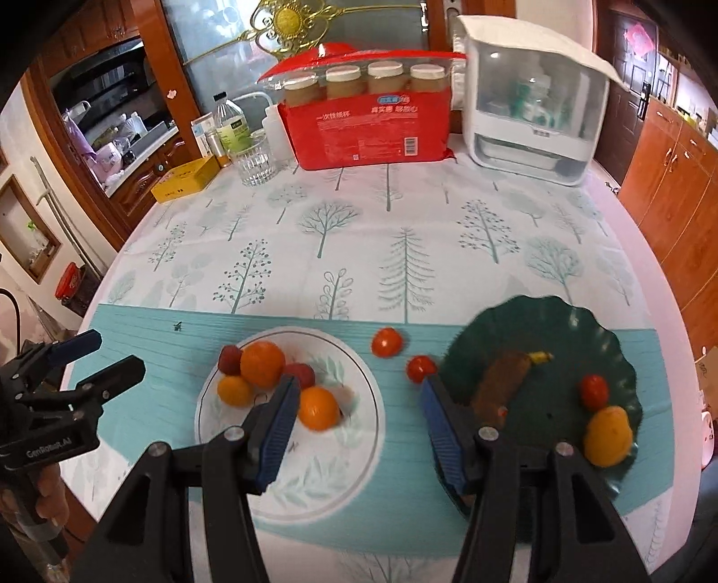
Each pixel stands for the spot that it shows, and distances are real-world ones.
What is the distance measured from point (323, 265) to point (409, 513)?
11.29 inches

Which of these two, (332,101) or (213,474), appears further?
(332,101)

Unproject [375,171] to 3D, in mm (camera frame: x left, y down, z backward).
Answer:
(-27, -244, -445)

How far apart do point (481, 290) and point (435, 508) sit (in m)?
0.23

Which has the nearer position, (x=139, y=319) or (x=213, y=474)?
(x=213, y=474)

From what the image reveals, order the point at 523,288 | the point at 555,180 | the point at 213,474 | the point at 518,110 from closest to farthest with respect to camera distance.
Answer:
1. the point at 213,474
2. the point at 523,288
3. the point at 518,110
4. the point at 555,180

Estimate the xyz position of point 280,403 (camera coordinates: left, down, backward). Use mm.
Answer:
(30, 35, -95)

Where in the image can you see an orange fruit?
(607, 434)

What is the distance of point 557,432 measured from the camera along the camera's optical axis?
18.5 cm

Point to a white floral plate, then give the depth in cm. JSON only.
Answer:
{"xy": [313, 493], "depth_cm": 20.0}

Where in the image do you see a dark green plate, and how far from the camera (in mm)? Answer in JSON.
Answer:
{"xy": [551, 327], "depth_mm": 235}

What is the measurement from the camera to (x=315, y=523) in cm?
18.3

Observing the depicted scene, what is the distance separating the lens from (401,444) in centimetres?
21.6

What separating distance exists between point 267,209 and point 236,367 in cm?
28.6

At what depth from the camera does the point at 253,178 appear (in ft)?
1.55

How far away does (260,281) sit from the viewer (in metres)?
0.34

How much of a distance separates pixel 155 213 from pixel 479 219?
71.9cm

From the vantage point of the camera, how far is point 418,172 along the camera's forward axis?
0.43 metres

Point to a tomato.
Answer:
(593, 391)

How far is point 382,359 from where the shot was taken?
0.26 m

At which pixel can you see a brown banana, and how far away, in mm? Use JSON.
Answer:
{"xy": [502, 382], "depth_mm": 196}

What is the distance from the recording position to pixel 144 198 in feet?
3.59
